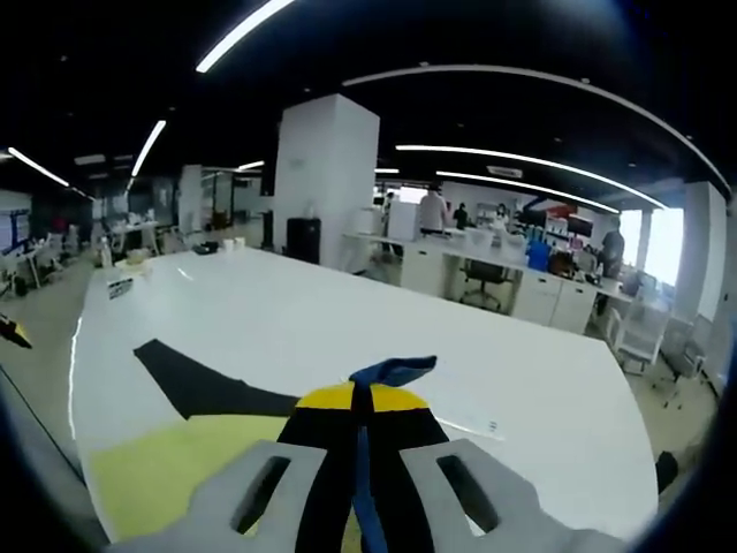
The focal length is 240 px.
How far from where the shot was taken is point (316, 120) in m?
2.569

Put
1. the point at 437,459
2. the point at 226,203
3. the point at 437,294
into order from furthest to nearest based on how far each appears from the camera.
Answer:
1. the point at 226,203
2. the point at 437,294
3. the point at 437,459

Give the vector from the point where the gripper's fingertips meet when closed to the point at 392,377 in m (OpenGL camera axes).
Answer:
(0.005, -0.003, -0.006)

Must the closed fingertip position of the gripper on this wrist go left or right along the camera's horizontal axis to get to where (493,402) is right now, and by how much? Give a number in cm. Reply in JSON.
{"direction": "right", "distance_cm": 25.4}

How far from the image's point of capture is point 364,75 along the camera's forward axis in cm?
211.1

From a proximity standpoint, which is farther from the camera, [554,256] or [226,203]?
[226,203]

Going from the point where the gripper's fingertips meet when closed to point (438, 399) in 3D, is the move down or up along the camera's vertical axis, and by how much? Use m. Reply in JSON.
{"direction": "down", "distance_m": 0.185}

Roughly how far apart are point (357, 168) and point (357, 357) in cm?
298.6

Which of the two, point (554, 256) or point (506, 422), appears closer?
point (506, 422)

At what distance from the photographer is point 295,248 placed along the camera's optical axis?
2.816m

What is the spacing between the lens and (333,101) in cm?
238.6

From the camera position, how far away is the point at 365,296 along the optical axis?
92.4 cm

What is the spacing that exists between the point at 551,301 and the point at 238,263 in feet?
7.829

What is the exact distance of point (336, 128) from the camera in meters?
2.509

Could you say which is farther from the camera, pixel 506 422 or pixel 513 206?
pixel 513 206

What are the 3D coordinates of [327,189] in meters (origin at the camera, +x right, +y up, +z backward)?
(-0.425, 1.026, -2.707)

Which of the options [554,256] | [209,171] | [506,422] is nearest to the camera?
[506,422]

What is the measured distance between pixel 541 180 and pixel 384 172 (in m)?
4.417

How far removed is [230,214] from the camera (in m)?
5.780

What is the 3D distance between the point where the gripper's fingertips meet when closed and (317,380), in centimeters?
37.9

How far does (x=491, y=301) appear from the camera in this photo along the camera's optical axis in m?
3.112

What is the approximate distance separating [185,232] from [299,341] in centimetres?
624.1

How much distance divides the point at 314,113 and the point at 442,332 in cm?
305.1

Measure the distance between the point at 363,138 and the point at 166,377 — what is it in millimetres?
3391

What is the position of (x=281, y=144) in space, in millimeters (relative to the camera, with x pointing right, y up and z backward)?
(-1161, 1870, -2936)

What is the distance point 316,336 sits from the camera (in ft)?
2.031

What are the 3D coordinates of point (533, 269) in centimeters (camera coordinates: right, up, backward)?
(156.6, 7.6, -185.6)
